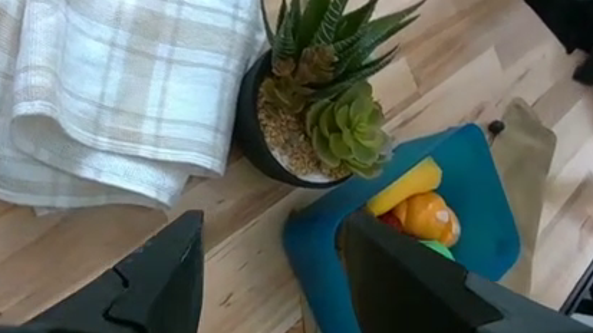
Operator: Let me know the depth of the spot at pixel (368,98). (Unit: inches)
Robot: Somewhere near 12.1 in.
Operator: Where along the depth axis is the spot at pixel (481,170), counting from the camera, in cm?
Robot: I'd say 41.7 cm.
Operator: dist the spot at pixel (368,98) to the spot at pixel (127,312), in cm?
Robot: It's about 26.6 cm.
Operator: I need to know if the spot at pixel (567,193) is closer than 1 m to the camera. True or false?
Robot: True.
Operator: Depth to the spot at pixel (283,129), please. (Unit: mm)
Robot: Close to 291 mm.
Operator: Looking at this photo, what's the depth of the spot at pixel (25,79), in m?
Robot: It's about 0.202 m away.
